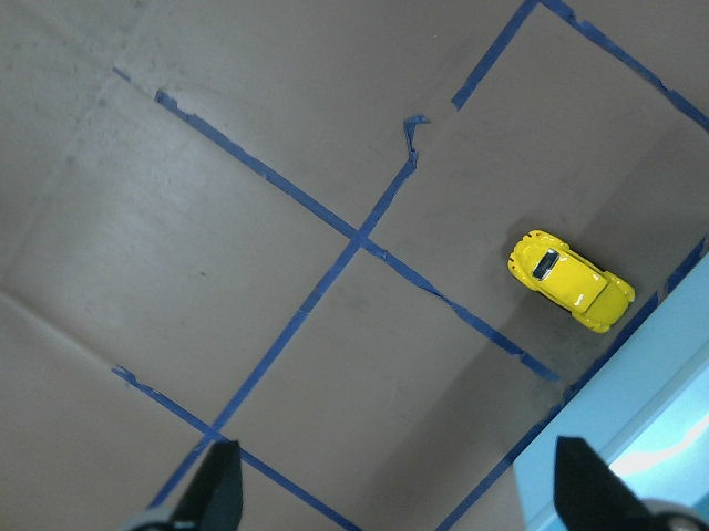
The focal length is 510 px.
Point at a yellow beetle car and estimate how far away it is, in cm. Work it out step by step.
Location: (543, 262)
Endpoints: (516, 244), (622, 315)
Apparent size = √((622 − 516)² + (315 − 244)²) = 128 px
Actual size ≈ 10.4 cm
Depth = focal length × actual size ÷ apparent size = 510 × 10.4 ÷ 128 = 41.4 cm
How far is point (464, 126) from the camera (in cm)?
42.0
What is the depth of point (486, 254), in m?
0.443
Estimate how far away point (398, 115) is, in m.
0.421
